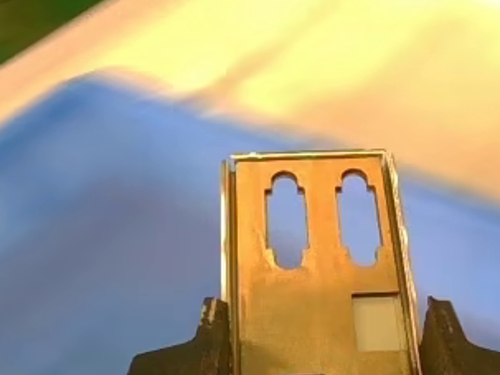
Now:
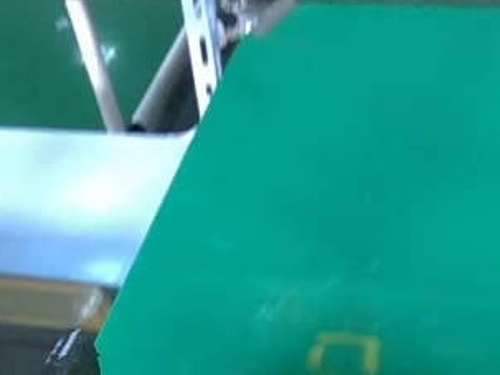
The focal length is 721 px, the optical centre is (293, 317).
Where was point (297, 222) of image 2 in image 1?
out of view
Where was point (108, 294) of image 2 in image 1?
out of view
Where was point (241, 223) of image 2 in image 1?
out of view
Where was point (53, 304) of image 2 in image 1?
out of view
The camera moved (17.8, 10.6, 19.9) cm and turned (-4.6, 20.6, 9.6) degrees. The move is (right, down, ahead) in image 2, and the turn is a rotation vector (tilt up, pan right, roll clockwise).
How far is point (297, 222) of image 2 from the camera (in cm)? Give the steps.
Same point in image 1: out of view, so can't triangulate
Depth by eye ~ 48.4 cm
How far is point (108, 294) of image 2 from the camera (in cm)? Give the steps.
Same point in image 1: out of view, so can't triangulate
Depth by eye ~ 57.5 cm
